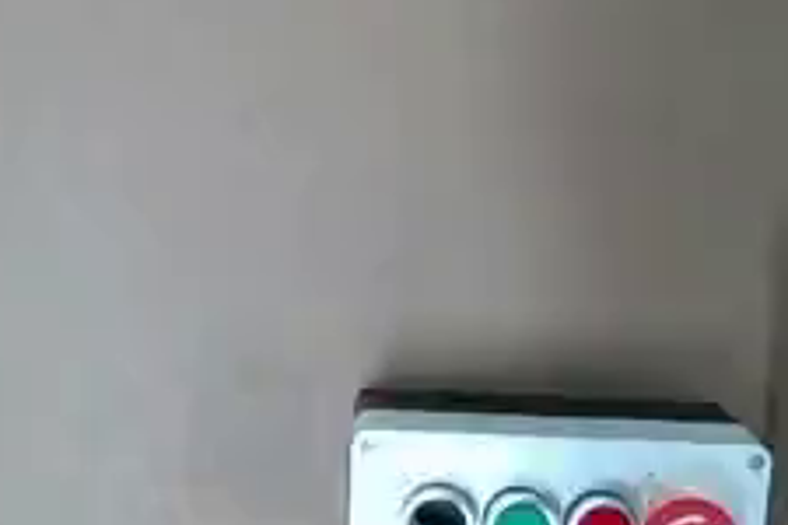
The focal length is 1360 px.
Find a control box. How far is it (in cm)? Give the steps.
Position in the image: (485, 498)
Edges: (352, 492), (765, 510)
Span in pixels = √((765 - 352)² + (510 - 492)²) = 413 px
Real span ≈ 16.8 cm
Distance from the camera = focal length × real span / span in pixels = 1360 × 16.8 / 413 = 55.3 cm
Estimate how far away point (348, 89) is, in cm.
58.7
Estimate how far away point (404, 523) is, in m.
0.55
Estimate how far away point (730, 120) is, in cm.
58.6
